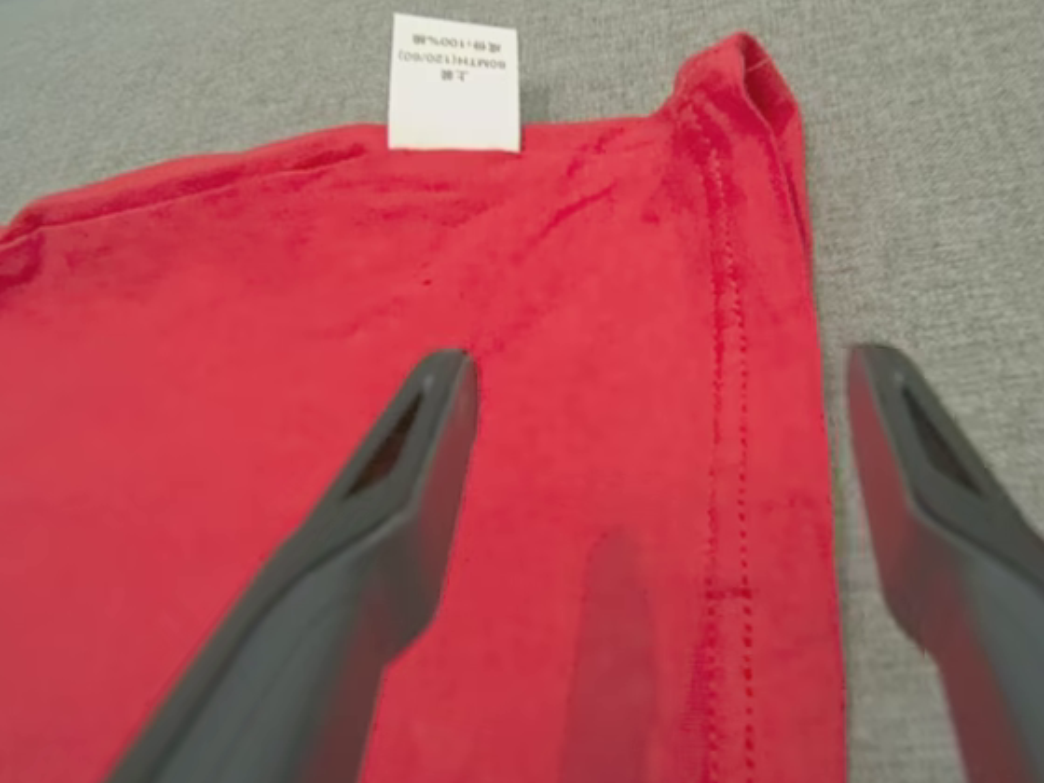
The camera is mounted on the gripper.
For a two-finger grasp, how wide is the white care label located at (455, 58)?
0.026 m
